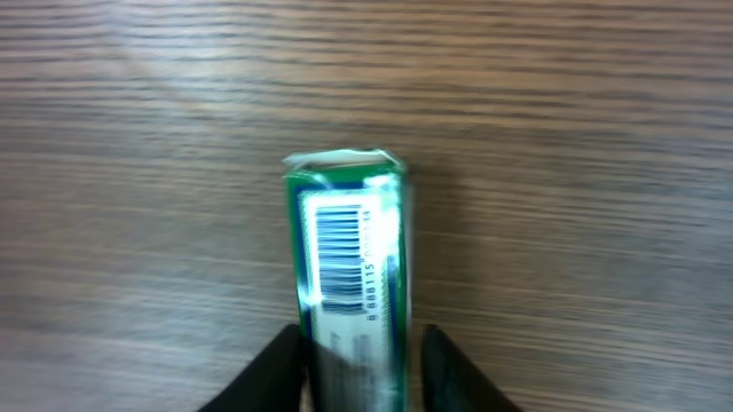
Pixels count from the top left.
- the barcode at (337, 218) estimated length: 2.3 cm.
